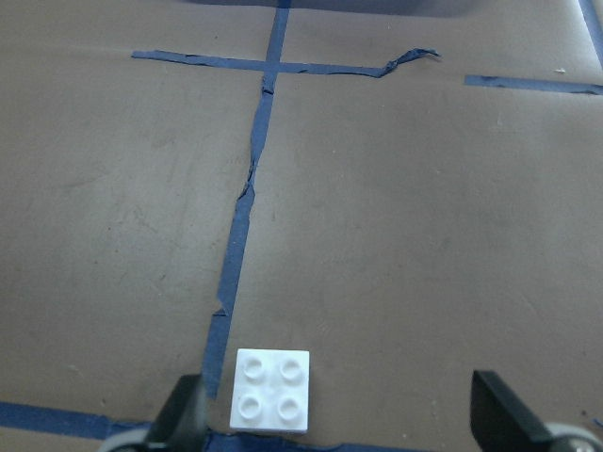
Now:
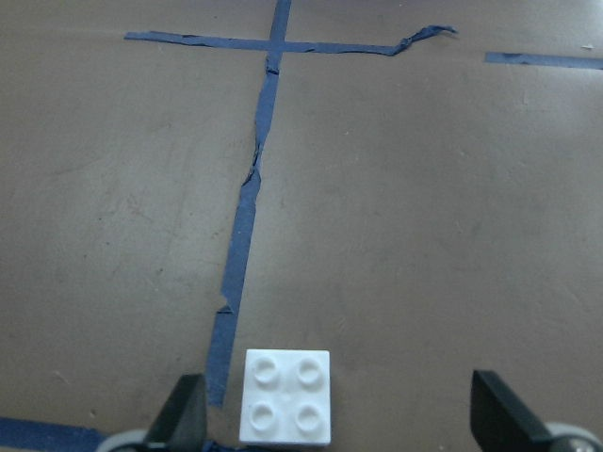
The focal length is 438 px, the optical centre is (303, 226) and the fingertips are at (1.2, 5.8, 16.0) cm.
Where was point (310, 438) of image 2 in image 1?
[290, 425]
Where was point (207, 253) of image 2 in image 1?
[205, 261]
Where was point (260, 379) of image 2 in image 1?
[249, 374]
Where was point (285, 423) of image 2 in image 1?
[268, 412]
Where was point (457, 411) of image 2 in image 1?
[419, 405]
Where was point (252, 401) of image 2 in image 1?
[241, 394]
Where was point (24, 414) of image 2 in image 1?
[44, 403]
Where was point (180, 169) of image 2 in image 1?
[182, 184]
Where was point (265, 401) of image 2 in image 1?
[252, 394]
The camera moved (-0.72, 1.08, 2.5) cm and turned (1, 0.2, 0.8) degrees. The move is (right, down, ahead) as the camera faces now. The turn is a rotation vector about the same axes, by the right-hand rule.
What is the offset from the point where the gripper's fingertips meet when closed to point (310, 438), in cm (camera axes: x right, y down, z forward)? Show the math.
Match in image 1: (290, 425)
Lens distortion: small
With the camera's turn undone = (290, 425) rotated by (-1, -0.2, -0.8) degrees = (291, 434)
Disparity in x = 291 - 310 = -19 px
Pixels from centre = 291 - 303 = -12 px
Depth = (focal length * move right - pixels from centre * move ahead) / disparity = (438 * (-0.72) - (-12) * 2.5) / (-19) = (-315.36 - (-30)) / (-19) = -285.36 / (-19) = 15.0 cm
Right of the camera = (x - centre x) * depth / focal length = (310 - 303) * 15.0 / 438 = 0.2 cm
Down from the camera = (y - centre y) * depth / focal length = (438 - 226) * 15.0 / 438 = 7.3 cm
Offset = (right, down, depth) - fingertips = (0.2, 7.3, 15.0) - (1.2, 5.8, 16.0) = (-1.0, 1.5, -1.0) cm
Between the fingers? maybe
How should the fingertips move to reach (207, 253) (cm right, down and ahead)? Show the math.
Match in image 1: (205, 261)
Lens distortion: small
With the camera's turn undone = (205, 261) rotated by (-1, -0.2, -0.8) degrees = (204, 270)
Disparity in y = 270 - 253 = 17 px
Pixels from centre = 270 - 226 = 44 px
Depth = (focal length * move down - pixels from centre * move ahead) / disparity = (438 * 1.08 - 44 * 2.5) / 17 = (473.04 - 110) / 17 = 363.04 / 17 = 21.4 cm
Right of the camera = (x - centre x) * depth / focal length = (207 - 303) * 21.4 / 438 = -4.7 cm
Down from the camera = (y - centre y) * depth / focal length = (253 - 226) * 21.4 / 438 = 1.3 cm
Offset = (right, down, depth) - fingertips = (-4.7, 1.3, 21.4) - (1.2, 5.8, 16.0) = (-5.9, -4.5, 5.4) cm
Between the fingers? no
